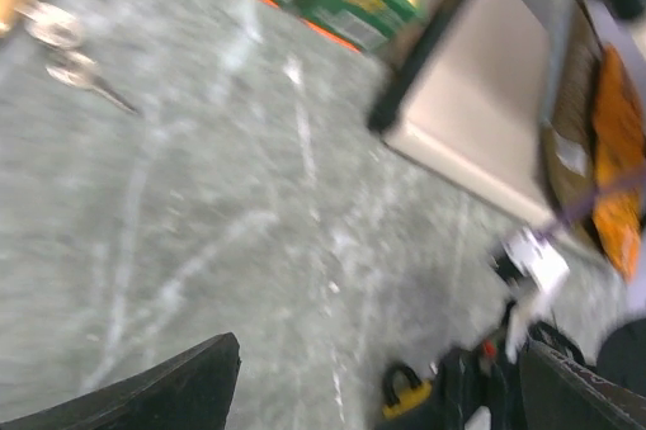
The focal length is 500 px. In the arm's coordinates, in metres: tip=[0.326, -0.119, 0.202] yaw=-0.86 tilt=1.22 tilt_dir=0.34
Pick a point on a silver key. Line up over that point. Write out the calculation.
Silver key: pixel (51, 26)
Going straight down, the gripper lands at: (154, 360)
Offset right in the picture ≈ -0.072 m
Offset up in the picture ≈ 0.171 m
Picture right, in the arm's axes = (cos(yaw), sin(yaw)) = (cos(-0.86), sin(-0.86)) = (0.652, -0.758)
Picture up, in the arm's axes = (-sin(yaw), cos(yaw)) = (0.758, 0.652)
Move = offset right × picture right + offset up × picture up = -0.072 × (0.652, -0.758) + 0.171 × (0.758, 0.652) = (0.083, 0.166) m
Target = tip + move = (0.326, -0.119) + (0.083, 0.166) = (0.409, 0.047) m
Distance to move = √(0.083² + 0.166²) = 0.186 m
Lined up to begin with (within 0.02 m)? 0.186 ≥ 0.02, so no
